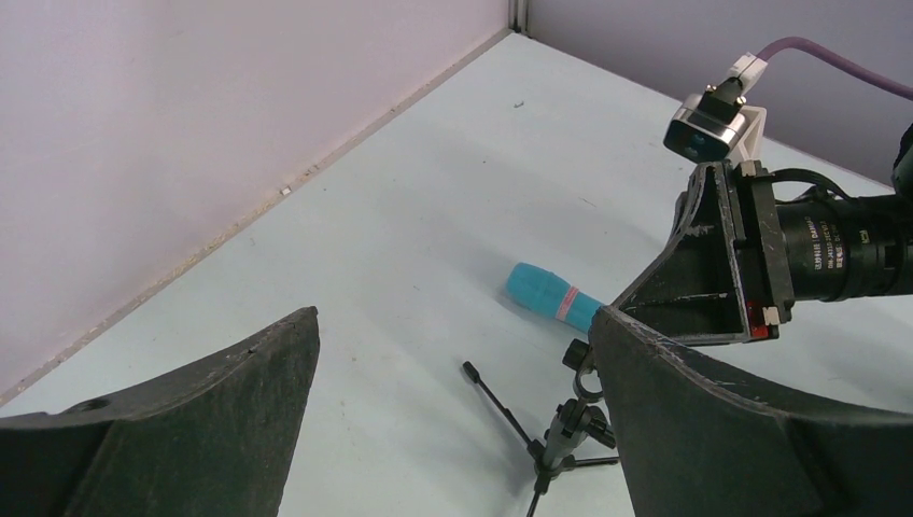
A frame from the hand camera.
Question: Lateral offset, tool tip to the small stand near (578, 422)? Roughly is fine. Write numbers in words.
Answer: nine centimetres right

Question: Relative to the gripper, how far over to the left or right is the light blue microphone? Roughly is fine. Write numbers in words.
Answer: nine centimetres right

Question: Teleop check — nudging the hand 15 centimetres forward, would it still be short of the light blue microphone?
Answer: yes

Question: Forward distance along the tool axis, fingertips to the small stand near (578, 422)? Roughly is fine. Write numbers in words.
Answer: four centimetres

